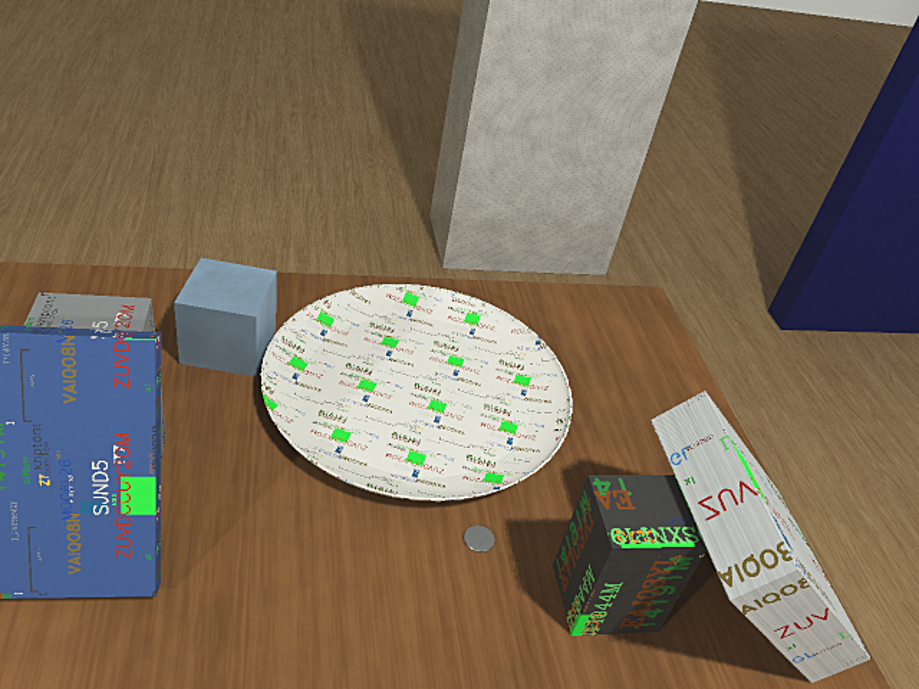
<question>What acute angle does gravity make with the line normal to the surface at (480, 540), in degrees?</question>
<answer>0 degrees</answer>
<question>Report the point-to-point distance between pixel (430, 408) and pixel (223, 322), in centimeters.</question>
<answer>16.4 centimetres</answer>
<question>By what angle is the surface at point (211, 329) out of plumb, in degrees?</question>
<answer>0 degrees</answer>
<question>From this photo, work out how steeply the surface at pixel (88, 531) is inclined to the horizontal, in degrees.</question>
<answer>64 degrees</answer>
